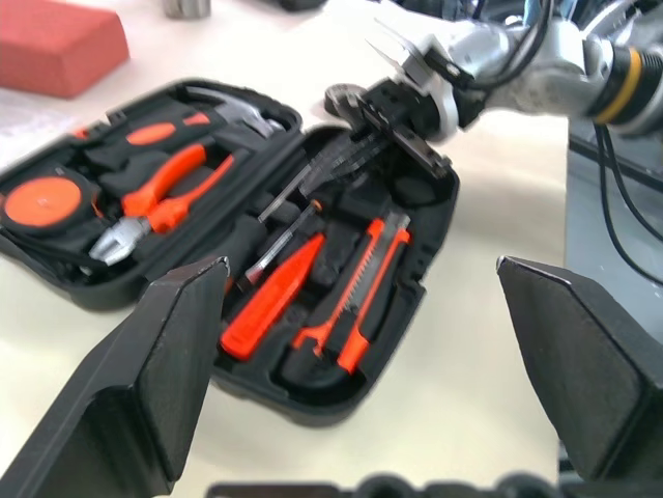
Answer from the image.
(1) Looking at this photo, what's the depth of pixel 339,98, in millimetres?
Solution: 438
(2) Looking at this photo, what's the depth of pixel 92,107, in millimetres?
Solution: 414
(3) Looking at this photo, what's the depth of pixel 443,167, in millimetres?
Solution: 307
(4) Looking at this photo, what's the depth of pixel 326,313, in millimetres?
Solution: 245
(5) Looking at this photo, what's the depth of pixel 198,252, in millimetres?
Solution: 263
(6) Looking at this photo, what's the depth of pixel 429,286, in millimetres?
Solution: 297
(7) What is the true 3D distance from pixel 429,286 to pixel 339,98, in millimetres?
Solution: 245
(8) How far does the camera sit from pixel 400,445, in millimetres?
Solution: 219
